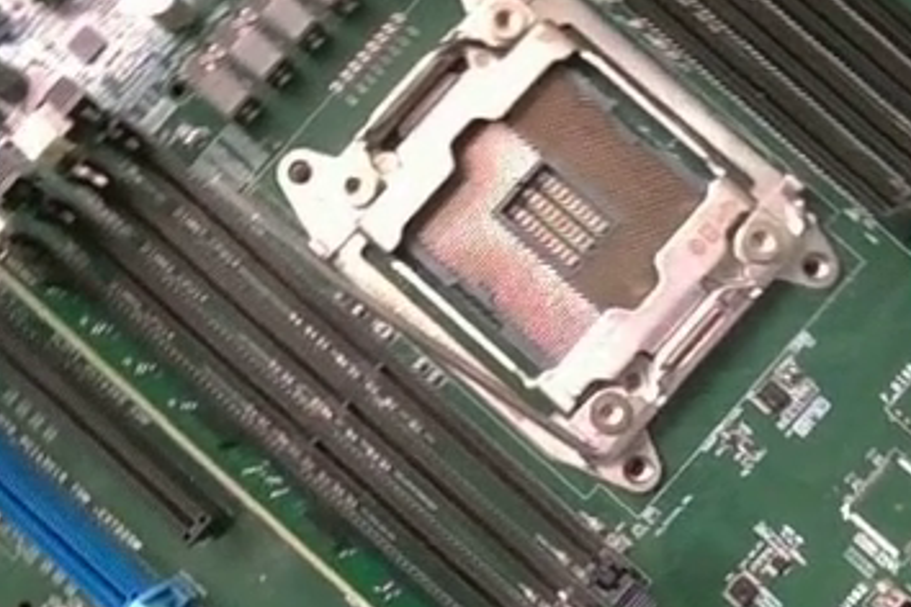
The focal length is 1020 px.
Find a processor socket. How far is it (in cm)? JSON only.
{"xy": [541, 207], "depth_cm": 21.1}
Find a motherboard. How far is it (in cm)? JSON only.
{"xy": [340, 284], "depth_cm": 21.1}
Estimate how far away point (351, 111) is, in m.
0.214
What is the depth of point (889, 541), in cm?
21.0
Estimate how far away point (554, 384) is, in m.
0.206
